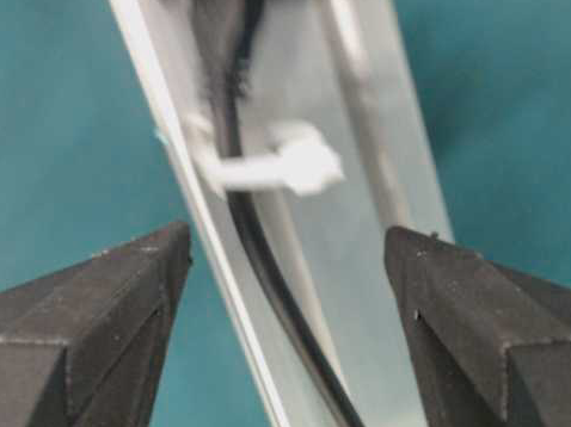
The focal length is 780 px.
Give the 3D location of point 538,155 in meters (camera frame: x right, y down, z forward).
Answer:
(0.079, -0.018, 0.243)

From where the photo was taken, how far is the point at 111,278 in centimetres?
11.2

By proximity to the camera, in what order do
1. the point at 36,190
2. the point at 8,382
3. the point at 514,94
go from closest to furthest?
the point at 8,382
the point at 36,190
the point at 514,94

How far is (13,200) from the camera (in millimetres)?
201

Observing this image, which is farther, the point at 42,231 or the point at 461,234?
the point at 461,234

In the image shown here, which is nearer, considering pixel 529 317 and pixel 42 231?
pixel 529 317

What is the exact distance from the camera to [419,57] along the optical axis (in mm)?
225

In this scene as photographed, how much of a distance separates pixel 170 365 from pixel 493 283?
136 mm

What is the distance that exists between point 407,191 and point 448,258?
78 mm

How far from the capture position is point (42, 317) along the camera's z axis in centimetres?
9.3

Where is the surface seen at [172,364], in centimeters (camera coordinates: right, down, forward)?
(-3.2, 4.3, 22.3)

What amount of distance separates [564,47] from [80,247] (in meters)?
0.16

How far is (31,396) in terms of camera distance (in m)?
0.07

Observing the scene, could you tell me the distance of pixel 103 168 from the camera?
20.5cm

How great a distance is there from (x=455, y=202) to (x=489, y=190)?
0.039 ft

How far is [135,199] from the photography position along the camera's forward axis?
8.25 inches

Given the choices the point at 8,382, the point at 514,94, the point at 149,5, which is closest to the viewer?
the point at 8,382

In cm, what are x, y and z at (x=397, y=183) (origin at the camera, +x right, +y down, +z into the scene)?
(2.8, -0.8, 19.7)

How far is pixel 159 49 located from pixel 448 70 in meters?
0.09

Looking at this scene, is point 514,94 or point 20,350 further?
point 514,94

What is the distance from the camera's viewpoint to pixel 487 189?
24.0 cm

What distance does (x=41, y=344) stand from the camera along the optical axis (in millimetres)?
85
